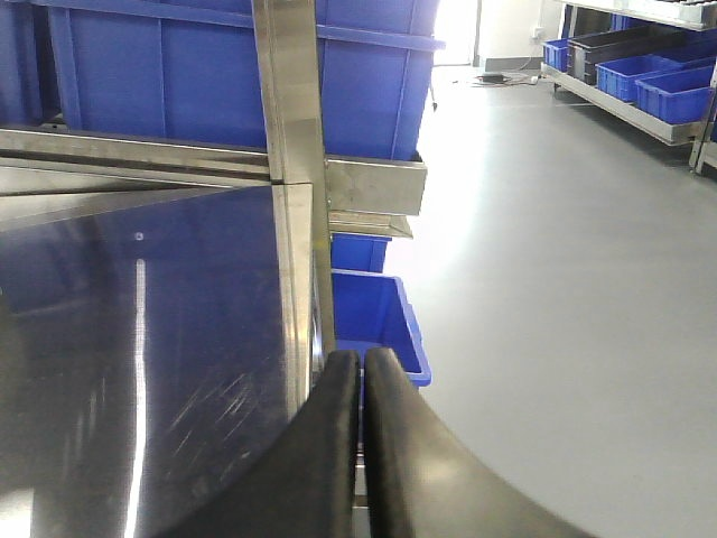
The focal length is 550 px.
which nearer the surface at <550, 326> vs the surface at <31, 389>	The surface at <31, 389>
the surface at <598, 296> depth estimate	1881 millimetres
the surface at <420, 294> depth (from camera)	1905 millimetres
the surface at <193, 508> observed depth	267 millimetres
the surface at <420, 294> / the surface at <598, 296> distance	595 millimetres
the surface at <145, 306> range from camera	421 millimetres
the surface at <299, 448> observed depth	79 millimetres
